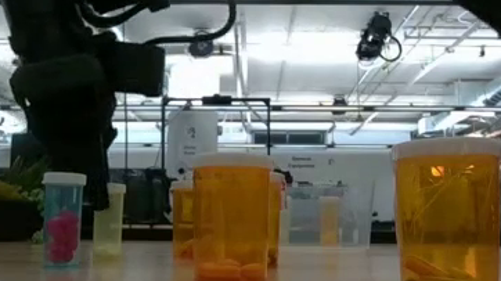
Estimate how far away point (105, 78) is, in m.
0.289
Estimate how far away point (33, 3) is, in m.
0.344
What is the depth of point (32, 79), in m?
0.277
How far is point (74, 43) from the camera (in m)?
0.353
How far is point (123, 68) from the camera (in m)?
0.361
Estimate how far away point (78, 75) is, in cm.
28.4
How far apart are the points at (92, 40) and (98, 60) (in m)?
0.079
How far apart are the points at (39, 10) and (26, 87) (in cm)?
10.3
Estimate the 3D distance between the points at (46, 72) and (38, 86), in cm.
1.0
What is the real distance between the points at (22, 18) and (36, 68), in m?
0.095
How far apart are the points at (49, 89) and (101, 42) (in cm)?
9.9
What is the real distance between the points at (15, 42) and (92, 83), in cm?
10.4
